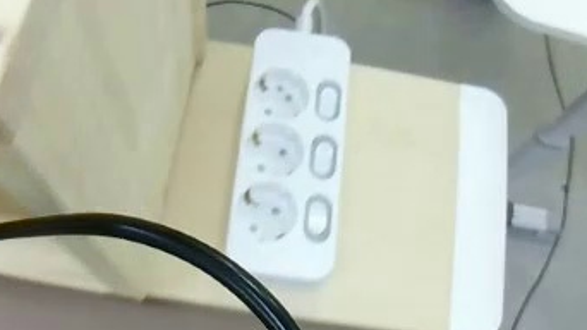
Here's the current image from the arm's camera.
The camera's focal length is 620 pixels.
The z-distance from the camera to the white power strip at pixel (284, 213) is 39 cm.
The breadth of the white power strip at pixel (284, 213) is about 7 cm.
